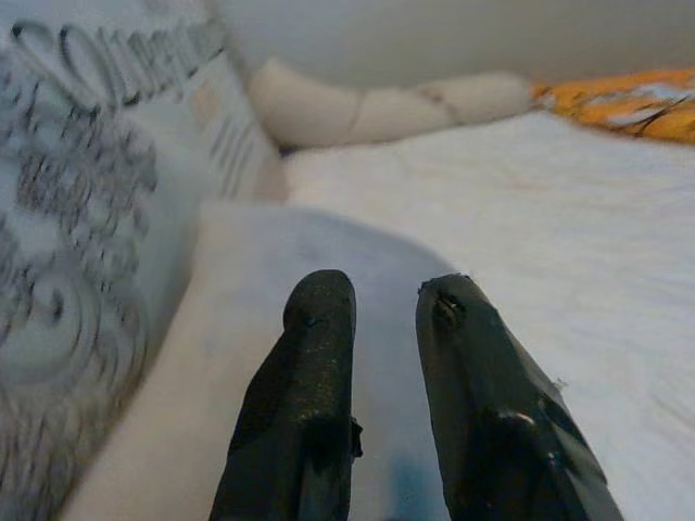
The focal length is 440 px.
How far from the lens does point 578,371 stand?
0.385 m

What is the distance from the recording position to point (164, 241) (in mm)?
287

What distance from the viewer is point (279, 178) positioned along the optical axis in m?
0.810

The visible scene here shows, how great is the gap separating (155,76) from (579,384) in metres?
0.455

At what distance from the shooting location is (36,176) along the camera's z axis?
200 mm

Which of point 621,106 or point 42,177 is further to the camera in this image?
point 621,106

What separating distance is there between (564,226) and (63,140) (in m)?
0.574

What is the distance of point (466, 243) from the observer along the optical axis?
1.924ft

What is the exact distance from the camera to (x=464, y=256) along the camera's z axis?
560 mm

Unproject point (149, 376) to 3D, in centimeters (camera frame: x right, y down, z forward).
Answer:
(-9.6, 5.3, 21.1)

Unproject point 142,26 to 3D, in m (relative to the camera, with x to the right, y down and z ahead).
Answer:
(-0.201, -0.227, 0.426)

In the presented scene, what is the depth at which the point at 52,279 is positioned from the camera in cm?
18.4

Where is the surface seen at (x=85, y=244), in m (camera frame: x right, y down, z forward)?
(-0.127, -0.009, 0.212)

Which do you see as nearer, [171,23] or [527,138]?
[171,23]

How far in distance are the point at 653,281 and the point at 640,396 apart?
17.9 cm

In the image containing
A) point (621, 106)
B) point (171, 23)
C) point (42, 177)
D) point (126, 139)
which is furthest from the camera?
point (621, 106)

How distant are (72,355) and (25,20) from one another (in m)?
0.193

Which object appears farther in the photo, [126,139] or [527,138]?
[527,138]

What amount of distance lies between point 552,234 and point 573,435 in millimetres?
576

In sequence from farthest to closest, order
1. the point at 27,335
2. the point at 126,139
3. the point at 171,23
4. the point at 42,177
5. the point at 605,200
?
the point at 605,200 > the point at 171,23 > the point at 126,139 > the point at 42,177 > the point at 27,335

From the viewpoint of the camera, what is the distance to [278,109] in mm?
925

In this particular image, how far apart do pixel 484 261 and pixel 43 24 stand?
465 millimetres

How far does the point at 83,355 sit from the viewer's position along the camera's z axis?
0.181 meters
